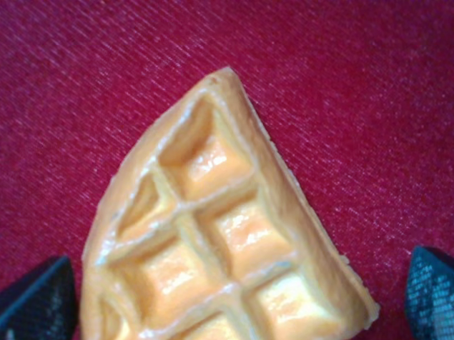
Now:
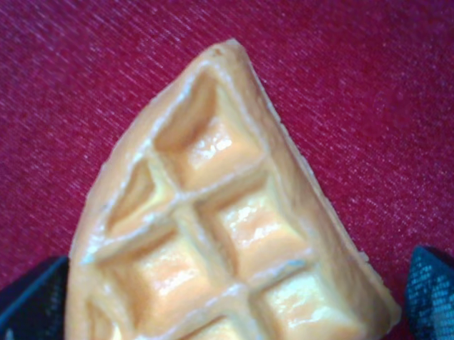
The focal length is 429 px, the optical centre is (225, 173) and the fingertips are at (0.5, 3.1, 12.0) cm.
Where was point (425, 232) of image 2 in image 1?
[402, 238]
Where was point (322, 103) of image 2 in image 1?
[308, 121]
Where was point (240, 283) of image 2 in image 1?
[234, 282]
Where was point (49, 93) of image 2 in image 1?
[62, 113]
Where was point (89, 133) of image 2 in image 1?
[98, 149]
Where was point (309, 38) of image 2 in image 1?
[296, 64]
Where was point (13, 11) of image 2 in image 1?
[29, 39]
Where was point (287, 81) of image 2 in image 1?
[276, 102]
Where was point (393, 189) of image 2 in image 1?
[373, 199]
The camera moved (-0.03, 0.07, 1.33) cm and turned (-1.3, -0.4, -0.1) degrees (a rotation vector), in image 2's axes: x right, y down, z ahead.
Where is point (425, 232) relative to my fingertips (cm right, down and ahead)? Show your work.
Match in image 1: (402, 238)
Lens distortion: small
Without the rotation = (402, 238) rotated by (1.3, 0.4, 0.1) degrees = (405, 229)
Disparity in x = 405 - 425 = -20 px
Pixels from centre = 405 - 225 = 180 px
Depth = (focal length · move right - pixels from centre · move ahead) / disparity = (429 · (-0.03) - 180 · 1.33) / (-20) = (-12.87 - 239.4) / (-20) = -252.27 / (-20) = 12.6 cm
Right of the camera = (x - centre x) · depth / focal length = (425 - 225) · 12.6 / 429 = 5.9 cm
Down from the camera = (y - centre y) · depth / focal length = (232 - 173) · 12.6 / 429 = 1.7 cm
From the fingertips = (right, down, depth) - fingertips = (5.9, 1.7, 12.6) - (0.5, 3.1, 12.0) = (5.4, -1.4, 0.6) cm
Is that point where the fingertips would close? no
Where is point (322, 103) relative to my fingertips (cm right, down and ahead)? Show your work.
Match in image 1: (308, 121)
Lens distortion: small, but the parallax is too slight for a reliable depth
Depth by eye ≈ 12.6 cm
Right of the camera = (x - centre x) · depth / focal length = (322 - 225) · 12.6 / 429 = 2.8 cm
Down from the camera = (y - centre y) · depth / focal length = (103 - 173) · 12.6 / 429 = -2.1 cm
From the fingertips = (right, down, depth) - fingertips = (2.8, -2.1, 12.6) - (0.5, 3.1, 12.0) = (2.3, -5.2, 0.6) cm
Is that point where the fingertips would close? no
